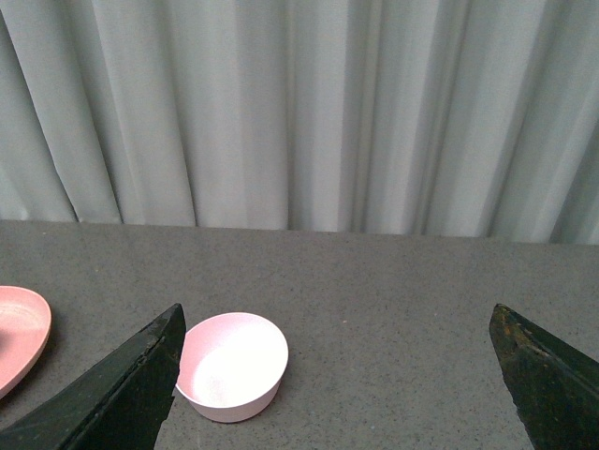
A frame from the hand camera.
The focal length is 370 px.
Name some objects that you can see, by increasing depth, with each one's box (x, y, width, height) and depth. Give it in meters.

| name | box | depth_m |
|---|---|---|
| pink bowl | [177, 312, 111, 111] | 0.435 |
| pink plate | [0, 286, 51, 112] | 0.483 |
| gray curtain | [0, 0, 599, 244] | 0.621 |

